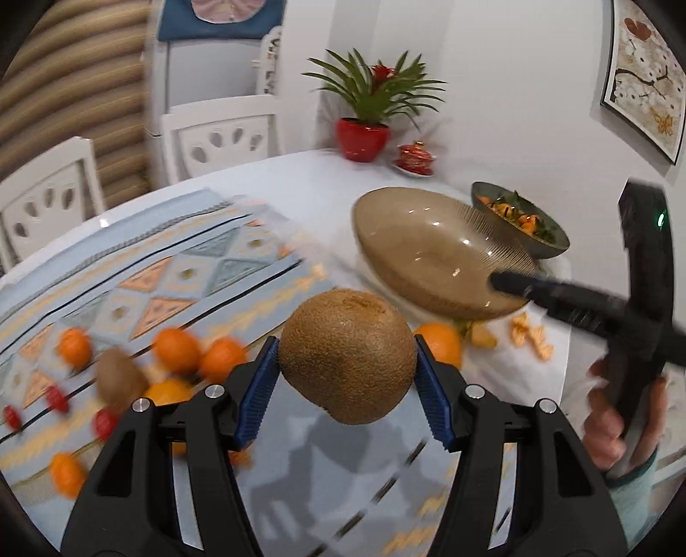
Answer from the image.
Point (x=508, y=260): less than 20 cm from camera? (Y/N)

N.

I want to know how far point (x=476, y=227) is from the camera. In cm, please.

Roughly 40.2 cm from the viewpoint.

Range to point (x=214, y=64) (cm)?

Approximately 72.3 cm.

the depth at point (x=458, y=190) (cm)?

Around 68.5 cm.

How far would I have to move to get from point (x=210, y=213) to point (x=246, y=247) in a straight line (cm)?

I'd say 11.3 cm.

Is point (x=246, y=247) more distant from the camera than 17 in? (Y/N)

N.

